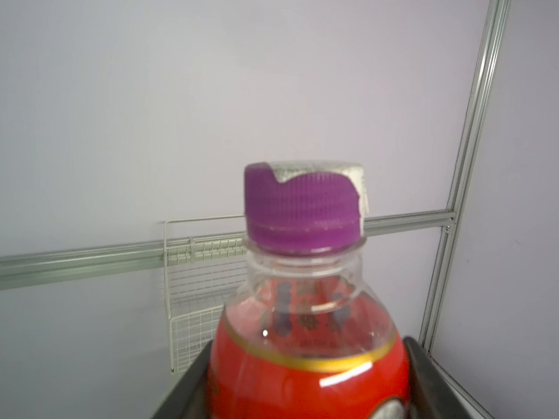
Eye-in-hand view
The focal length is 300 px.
[INFO] distance from camera to point [220, 54]: 44.3 cm
[INFO] point [403, 93] depth value: 58.7 cm
[INFO] point [305, 48] observed depth: 48.3 cm
